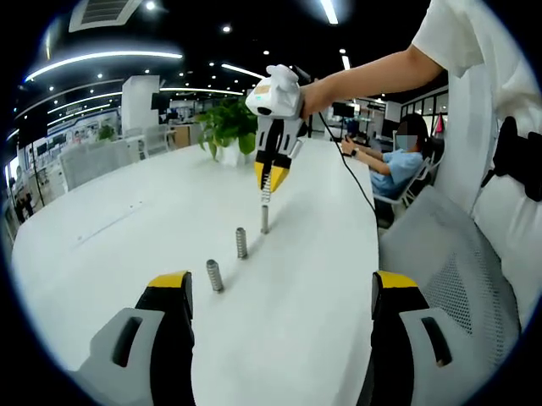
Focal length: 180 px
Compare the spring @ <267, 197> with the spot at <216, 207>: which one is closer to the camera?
The spring @ <267, 197> is in front.
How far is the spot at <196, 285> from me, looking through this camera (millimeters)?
Roughly 221 mm from the viewpoint.
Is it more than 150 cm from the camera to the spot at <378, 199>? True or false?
false
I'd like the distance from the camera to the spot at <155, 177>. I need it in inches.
23.4 in, roughly.
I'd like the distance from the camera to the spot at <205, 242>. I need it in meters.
Roughly 0.309 m.
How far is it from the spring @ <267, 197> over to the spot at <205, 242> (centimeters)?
I'd say 14.4 cm.
